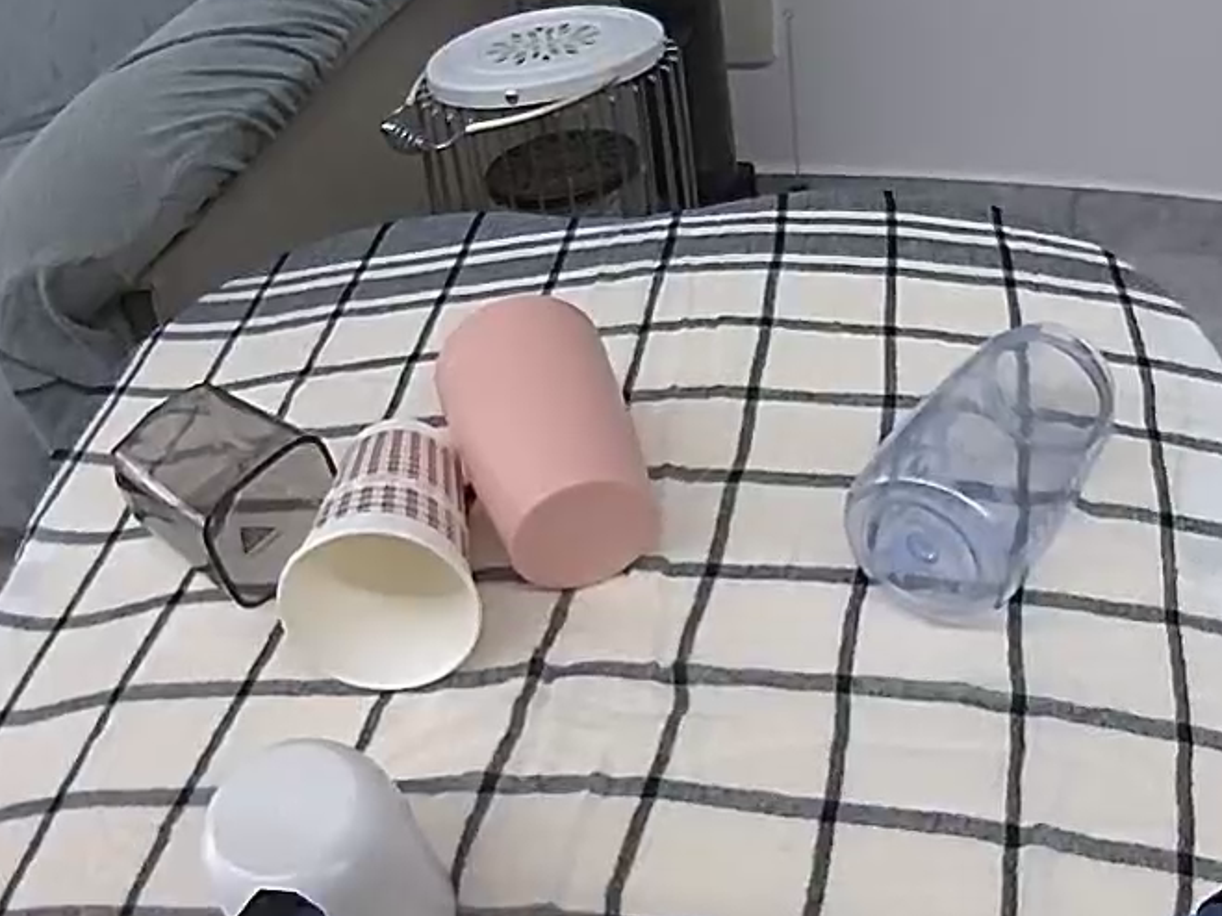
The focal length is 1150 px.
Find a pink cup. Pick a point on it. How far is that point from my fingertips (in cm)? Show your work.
Where the fingertips would meet: at (767, 907), depth ≈ 12.9 cm
Pink cup: at (531, 392), depth ≈ 41.8 cm
Ahead = object depth − fingertip depth = 41.8 − 12.9 = 28.9 cm
Right of the fingertips ≈ -8.6 cm
Down from the fingertips ≈ -11.1 cm
Distance = √(ahead² + right² + down²) = √(28.9² + (-8.6)² + (-11.1)²) = 32.1 cm
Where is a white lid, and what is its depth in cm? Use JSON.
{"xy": [581, 47], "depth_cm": 73.7}
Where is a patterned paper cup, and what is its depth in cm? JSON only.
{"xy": [375, 592], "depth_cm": 38.9}
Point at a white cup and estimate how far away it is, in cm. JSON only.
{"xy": [314, 818], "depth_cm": 29.1}
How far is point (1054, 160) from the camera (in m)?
1.403
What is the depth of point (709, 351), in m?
0.530
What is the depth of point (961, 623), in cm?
40.9
